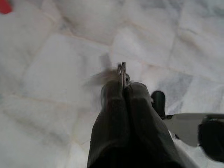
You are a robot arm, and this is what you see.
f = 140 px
1. Can you tell how far pixel [194, 131] is from the camera? Tell me briefly.
Depth: 34.8 cm.
2. How far back from the lens is pixel [151, 41]? Tell me briefly.
About 64.1 cm.
3. camera to pixel [29, 58] distance pls
Tell me briefly.
It's 58.9 cm away.
4. What is the true 3D distance from pixel [29, 58] to pixel [194, 131]? Tell me briefly.
Approximately 64.2 cm.
5. Quick one: depth of pixel [158, 73]? Tell me briefly.
That's 64.4 cm.
6. Does pixel [31, 100] fall at a range of less than 70 cm from the camera? (Y/N)
Y
7. Could you tell me how far apart pixel [168, 109] and pixel [151, 41] really are? Tell me briefly.
That's roughly 32.2 cm.
